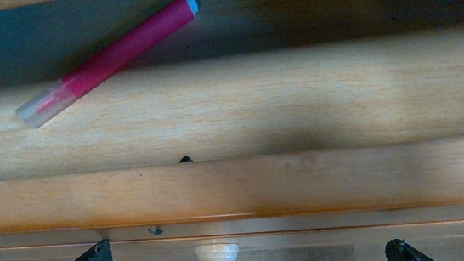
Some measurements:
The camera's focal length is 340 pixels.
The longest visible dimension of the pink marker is 13 centimetres.
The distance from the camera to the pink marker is 21 centimetres.
